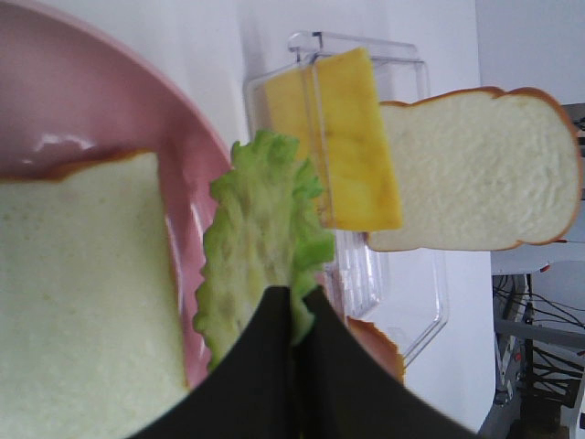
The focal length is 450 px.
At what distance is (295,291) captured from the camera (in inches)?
4.33

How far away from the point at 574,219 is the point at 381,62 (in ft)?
0.477

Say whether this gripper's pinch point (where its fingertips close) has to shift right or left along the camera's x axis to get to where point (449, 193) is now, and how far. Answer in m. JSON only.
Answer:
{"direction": "right", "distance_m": 0.102}

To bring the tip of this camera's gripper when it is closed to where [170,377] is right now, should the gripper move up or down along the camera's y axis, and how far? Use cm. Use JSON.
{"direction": "down", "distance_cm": 3.6}

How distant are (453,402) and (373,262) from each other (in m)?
0.249

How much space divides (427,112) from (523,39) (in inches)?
12.49

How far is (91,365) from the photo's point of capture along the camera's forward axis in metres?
0.149

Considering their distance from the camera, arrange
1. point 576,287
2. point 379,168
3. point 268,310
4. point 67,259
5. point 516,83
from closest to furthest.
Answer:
1. point 268,310
2. point 67,259
3. point 379,168
4. point 516,83
5. point 576,287

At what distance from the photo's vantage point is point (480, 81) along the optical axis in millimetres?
553

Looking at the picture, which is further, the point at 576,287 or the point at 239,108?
the point at 576,287

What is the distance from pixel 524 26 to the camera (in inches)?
20.34

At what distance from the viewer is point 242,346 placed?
0.284ft

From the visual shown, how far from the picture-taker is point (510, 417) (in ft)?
9.303

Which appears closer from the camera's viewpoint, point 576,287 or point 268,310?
point 268,310

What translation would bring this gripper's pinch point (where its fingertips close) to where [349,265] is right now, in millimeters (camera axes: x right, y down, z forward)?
(43, 16, 206)

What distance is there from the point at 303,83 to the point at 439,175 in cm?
12.5

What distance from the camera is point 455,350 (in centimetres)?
49.6

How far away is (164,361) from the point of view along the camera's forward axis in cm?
17.1

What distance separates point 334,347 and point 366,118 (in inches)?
5.14

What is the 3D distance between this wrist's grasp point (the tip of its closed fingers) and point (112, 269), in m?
0.069

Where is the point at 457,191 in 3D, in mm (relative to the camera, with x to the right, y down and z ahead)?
(106, -5, 289)

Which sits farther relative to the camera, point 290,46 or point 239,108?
point 239,108

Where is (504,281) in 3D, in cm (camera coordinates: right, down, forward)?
(138.8, 53.2, 296.0)

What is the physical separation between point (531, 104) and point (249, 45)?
0.164 m

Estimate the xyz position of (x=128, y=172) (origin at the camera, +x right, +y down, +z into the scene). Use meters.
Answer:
(-0.058, -0.010, 0.162)

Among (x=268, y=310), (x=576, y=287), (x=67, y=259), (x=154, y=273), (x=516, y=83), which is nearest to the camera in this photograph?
(x=268, y=310)

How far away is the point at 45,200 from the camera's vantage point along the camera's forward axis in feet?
0.456
